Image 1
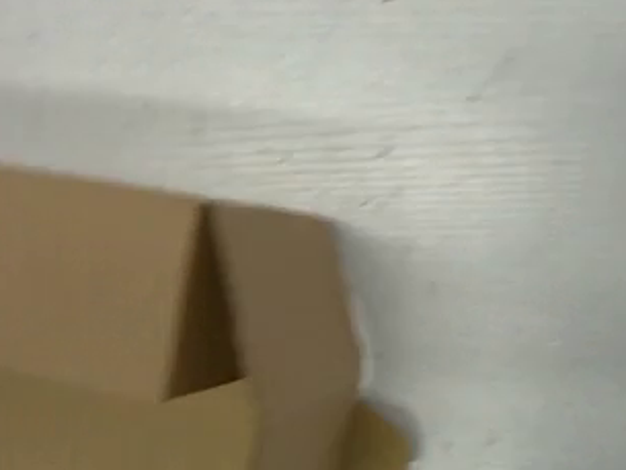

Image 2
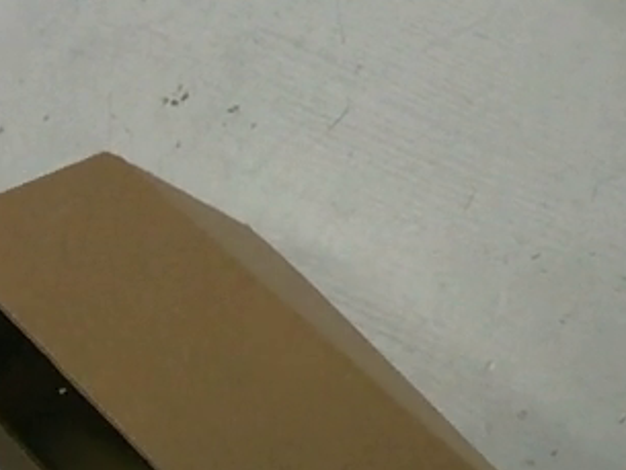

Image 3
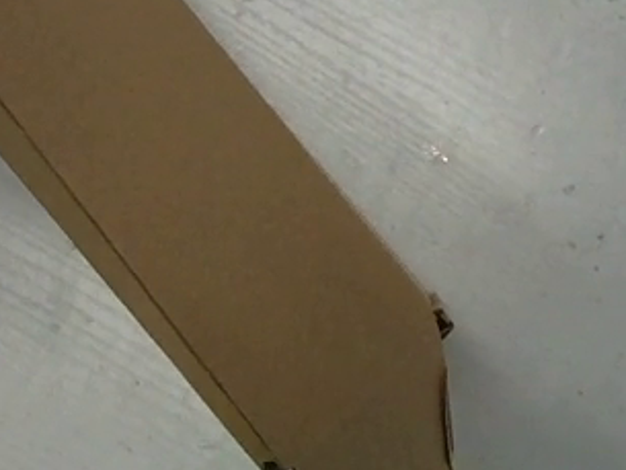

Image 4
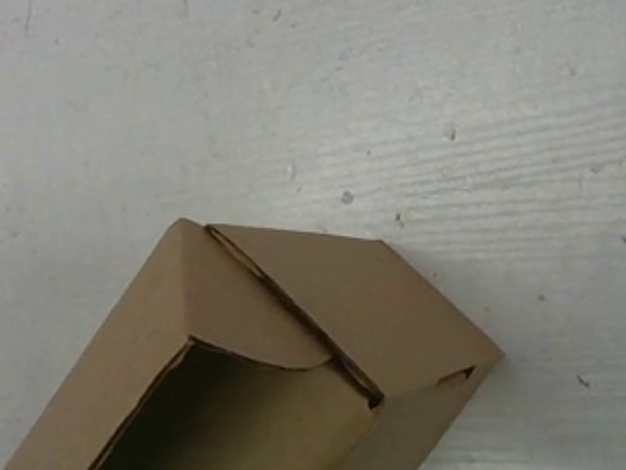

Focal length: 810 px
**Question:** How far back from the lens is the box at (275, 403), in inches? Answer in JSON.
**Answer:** {"estimate_in": 5.7}

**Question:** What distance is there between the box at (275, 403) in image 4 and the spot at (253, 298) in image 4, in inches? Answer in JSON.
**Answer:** {"estimate_in": 0.7}

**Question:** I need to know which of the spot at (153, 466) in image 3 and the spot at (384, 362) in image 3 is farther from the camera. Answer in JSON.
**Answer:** {"estimate": "spot at (153, 466) in image 3"}

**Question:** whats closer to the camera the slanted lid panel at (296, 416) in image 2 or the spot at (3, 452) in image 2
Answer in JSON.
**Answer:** {"estimate": "slanted lid panel at (296, 416) in image 2"}

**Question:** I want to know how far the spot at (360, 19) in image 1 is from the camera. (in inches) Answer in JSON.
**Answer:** {"estimate_in": 11.1}

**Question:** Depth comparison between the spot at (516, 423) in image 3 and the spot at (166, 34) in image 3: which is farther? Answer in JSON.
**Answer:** {"estimate": "spot at (516, 423) in image 3"}

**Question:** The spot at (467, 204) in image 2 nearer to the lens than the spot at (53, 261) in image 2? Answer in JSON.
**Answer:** {"estimate": false}

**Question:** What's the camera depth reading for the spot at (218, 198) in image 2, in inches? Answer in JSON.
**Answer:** {"estimate_in": 13.6}

